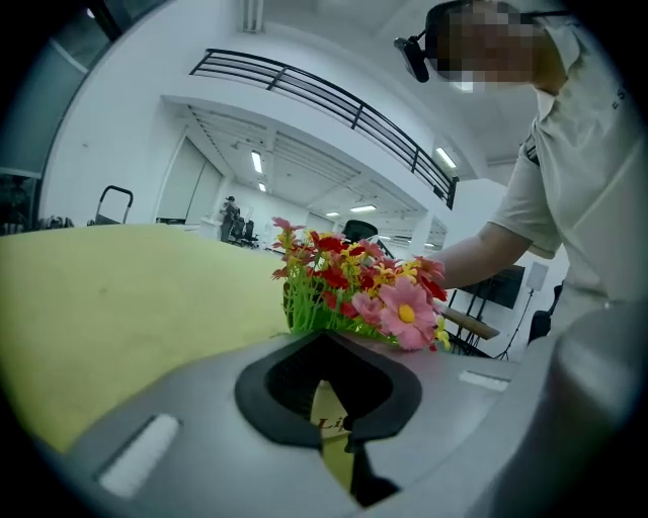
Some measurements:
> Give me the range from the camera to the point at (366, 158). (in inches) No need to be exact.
85 in
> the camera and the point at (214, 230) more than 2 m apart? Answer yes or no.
yes
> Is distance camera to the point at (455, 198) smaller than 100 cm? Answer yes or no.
no
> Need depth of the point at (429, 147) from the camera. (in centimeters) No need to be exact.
290 cm
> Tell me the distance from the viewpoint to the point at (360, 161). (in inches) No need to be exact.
85 in
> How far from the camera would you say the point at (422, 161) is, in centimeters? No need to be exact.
272 cm
